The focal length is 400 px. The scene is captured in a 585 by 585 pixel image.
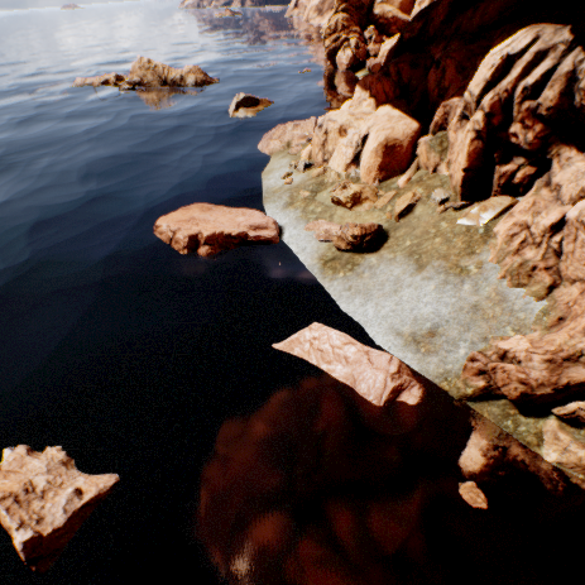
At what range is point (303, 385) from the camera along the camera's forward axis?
10.2m

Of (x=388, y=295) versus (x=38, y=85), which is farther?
(x=38, y=85)

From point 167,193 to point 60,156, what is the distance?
11.3 m

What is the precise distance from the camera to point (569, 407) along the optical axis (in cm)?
839

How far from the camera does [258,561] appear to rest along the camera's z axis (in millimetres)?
6933

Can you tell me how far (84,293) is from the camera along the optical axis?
13831 millimetres

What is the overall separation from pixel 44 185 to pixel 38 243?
7287 mm

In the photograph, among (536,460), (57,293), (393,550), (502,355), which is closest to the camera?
(393,550)

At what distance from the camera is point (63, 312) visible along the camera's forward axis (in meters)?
13.0

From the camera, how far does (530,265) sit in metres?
10.2

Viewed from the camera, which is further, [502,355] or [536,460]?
[502,355]

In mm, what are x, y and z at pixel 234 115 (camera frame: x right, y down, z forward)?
(-4584, -13657, 32215)

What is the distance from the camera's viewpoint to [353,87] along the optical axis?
38.3 metres

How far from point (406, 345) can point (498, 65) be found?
7613mm

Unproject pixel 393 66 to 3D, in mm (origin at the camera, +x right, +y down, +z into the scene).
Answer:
(4312, -9679, 18244)

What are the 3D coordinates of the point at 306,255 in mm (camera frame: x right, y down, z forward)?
(486, -1312, 15048)

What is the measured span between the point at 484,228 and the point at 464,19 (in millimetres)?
9834

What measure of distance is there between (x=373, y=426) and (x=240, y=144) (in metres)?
22.0

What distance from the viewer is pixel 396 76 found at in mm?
18204

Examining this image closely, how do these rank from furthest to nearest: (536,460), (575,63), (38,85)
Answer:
(38,85), (575,63), (536,460)

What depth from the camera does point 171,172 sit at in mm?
22993

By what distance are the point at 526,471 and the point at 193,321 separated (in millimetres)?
9277

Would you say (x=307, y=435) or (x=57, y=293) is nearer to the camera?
(x=307, y=435)
